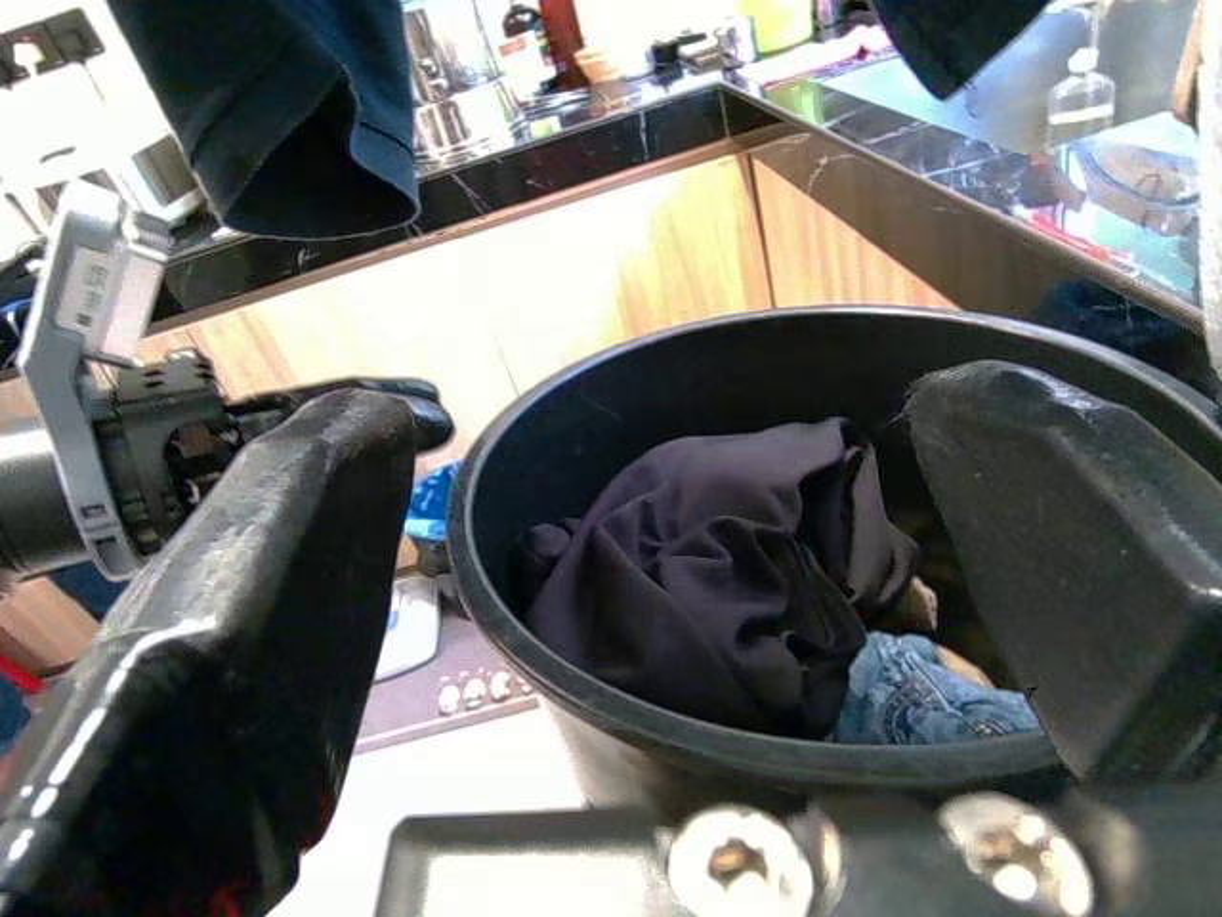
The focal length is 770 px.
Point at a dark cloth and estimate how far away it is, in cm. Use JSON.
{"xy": [718, 587], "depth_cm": 32.7}
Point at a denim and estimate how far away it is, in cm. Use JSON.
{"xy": [905, 698], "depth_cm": 32.9}
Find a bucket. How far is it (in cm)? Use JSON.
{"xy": [566, 421], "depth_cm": 41.7}
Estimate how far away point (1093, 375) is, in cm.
33.3
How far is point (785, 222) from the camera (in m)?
1.173
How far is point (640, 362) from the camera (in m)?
0.437
